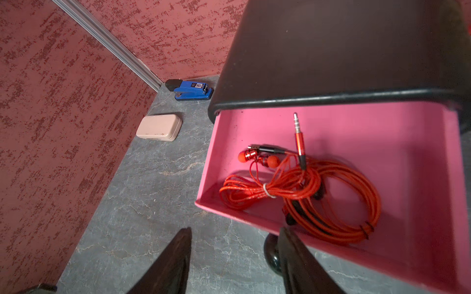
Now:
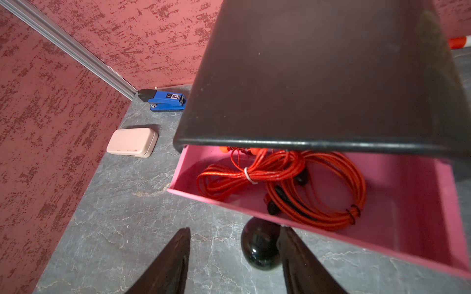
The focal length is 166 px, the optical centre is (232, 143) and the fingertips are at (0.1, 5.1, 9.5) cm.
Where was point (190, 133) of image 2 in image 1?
[225, 98]
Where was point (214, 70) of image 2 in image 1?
[245, 48]
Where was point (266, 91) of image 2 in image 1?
[293, 60]
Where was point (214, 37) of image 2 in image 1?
[244, 23]
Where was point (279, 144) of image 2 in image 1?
[304, 100]
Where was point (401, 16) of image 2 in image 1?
out of view
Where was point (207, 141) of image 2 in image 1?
[240, 104]
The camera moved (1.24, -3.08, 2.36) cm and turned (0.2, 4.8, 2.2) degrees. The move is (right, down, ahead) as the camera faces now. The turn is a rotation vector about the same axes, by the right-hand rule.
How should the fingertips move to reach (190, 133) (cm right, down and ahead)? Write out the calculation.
Match in image 1: (225, 98)
Lens distortion: small, but non-square pixels can throw off triangulation
Depth by eye ≈ 13.3 cm
Right of the camera = (x − centre x) × depth ÷ focal length = (190 − 232) × 13.3 ÷ 166 = -3.4 cm
Down from the camera = (y − centre y) × depth ÷ focal length = (133 − 143) × 13.3 ÷ 166 = -0.8 cm
Offset = (right, down, depth) − fingertips = (-3.4, -0.8, 13.3) − (0.1, 5.1, 9.5) = (-3.5, -5.9, 3.8) cm
Between the fingers? no
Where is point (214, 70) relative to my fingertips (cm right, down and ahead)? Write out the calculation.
Match in image 1: (245, 48)
Lens distortion: small, but non-square pixels can throw off triangulation
Depth by eye ≈ 15.3 cm
Right of the camera ≈ -1.6 cm
Down from the camera ≈ -6.3 cm
Offset = (right, down, depth) − fingertips = (-1.6, -6.3, 15.3) − (0.1, 5.1, 9.5) = (-1.7, -11.4, 5.8) cm
Between the fingers? no
